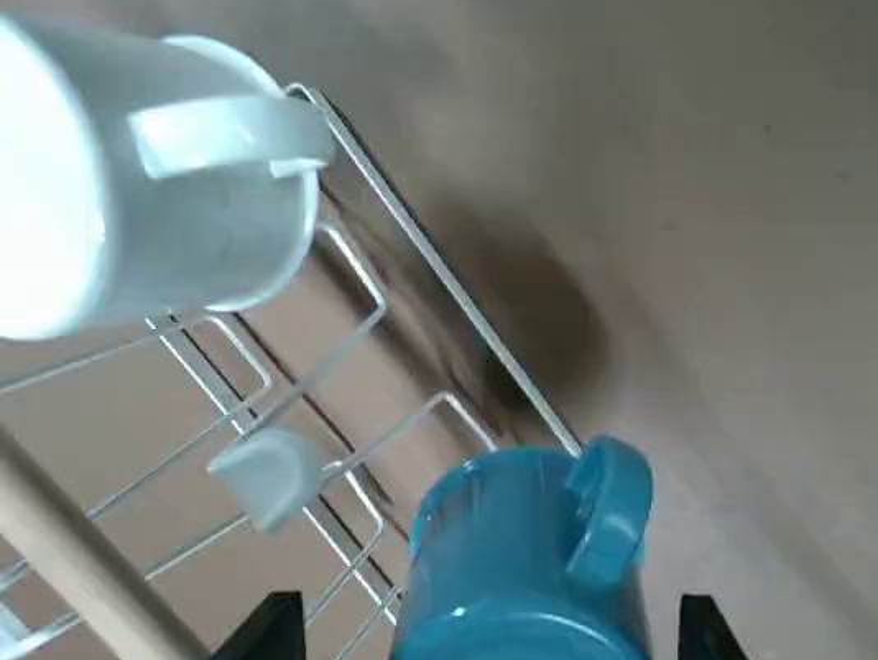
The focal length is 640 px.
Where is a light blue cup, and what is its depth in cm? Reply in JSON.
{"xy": [526, 637], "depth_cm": 13.8}
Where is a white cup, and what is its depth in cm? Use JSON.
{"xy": [148, 176], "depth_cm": 12.8}
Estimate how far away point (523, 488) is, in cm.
17.6
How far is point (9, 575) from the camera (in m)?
0.177
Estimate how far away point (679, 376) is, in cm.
28.4
